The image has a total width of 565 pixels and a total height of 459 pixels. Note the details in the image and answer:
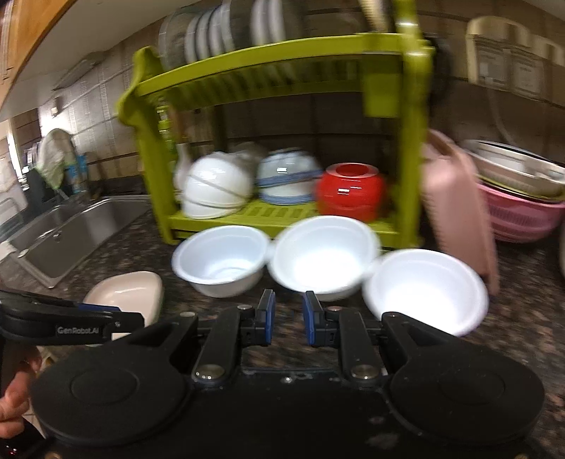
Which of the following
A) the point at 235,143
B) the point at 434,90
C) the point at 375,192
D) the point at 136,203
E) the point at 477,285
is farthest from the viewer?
the point at 136,203

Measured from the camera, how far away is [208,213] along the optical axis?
426mm

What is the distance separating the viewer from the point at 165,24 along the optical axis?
30.4 cm

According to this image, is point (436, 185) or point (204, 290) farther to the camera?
point (204, 290)

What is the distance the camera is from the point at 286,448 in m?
0.04

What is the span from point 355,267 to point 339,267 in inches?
1.13

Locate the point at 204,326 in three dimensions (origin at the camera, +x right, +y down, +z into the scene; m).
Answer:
(-0.030, 0.033, 0.085)

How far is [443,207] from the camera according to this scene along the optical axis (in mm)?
267

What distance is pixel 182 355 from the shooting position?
2.63 inches

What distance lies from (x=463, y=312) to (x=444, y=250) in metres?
0.10

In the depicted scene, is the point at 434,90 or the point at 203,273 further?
the point at 434,90

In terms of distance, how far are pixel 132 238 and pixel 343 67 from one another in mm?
536

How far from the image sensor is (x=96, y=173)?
0.89 meters

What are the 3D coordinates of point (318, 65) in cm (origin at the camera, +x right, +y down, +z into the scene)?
(3.9, -22.5, 30.2)

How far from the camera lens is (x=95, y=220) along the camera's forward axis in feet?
2.62

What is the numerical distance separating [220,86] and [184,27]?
0.17m

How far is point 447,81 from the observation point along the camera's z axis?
425mm

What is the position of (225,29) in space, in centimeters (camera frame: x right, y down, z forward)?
(-9.1, -28.7, 28.1)

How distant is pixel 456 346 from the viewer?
0.06m

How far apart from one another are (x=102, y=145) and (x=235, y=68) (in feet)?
2.81

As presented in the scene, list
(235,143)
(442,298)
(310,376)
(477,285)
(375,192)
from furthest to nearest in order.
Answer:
(235,143)
(375,192)
(442,298)
(477,285)
(310,376)

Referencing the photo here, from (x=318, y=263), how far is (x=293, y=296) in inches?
2.12

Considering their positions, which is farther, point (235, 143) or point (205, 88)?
point (235, 143)
